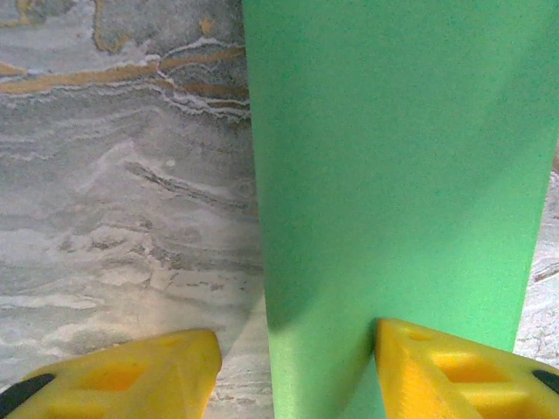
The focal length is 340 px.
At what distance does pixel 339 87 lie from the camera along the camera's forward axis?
77 millimetres

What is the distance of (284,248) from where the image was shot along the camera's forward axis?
85 mm

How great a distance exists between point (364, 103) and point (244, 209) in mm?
38

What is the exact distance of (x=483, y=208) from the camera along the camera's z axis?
100 millimetres

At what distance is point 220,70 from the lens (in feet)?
0.231

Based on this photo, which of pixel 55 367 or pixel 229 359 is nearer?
pixel 55 367

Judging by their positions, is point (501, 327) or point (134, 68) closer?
point (134, 68)

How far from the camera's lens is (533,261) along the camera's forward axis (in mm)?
113

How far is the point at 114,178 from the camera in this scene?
2.82 inches

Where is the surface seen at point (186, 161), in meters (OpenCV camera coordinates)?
(-0.021, -0.011, 0.074)

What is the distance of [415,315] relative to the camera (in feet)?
0.338

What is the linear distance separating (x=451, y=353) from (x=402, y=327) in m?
0.014

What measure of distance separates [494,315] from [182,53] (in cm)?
12.2

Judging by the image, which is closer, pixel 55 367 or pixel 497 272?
pixel 55 367

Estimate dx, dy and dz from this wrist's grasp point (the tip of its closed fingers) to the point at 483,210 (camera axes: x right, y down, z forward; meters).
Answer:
(0.057, -0.035, 0.007)

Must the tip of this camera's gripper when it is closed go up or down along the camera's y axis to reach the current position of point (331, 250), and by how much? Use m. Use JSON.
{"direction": "up", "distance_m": 0.025}

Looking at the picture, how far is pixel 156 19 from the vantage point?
6.5cm

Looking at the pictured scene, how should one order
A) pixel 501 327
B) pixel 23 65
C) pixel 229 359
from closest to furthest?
pixel 23 65 → pixel 229 359 → pixel 501 327

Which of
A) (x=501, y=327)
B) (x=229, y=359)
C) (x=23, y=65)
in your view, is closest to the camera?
(x=23, y=65)

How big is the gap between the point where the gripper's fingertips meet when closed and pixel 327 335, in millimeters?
11

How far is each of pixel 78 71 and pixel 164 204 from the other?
0.030 metres

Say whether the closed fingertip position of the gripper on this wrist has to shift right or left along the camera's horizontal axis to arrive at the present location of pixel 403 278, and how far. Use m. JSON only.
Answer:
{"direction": "right", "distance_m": 0.033}

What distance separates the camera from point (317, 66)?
0.075 m

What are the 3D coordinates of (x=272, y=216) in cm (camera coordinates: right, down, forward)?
(-0.3, 0.1, 8.2)

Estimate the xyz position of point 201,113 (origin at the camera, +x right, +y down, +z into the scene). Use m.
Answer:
(-0.017, -0.020, 0.072)

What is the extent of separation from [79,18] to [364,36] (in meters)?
0.057
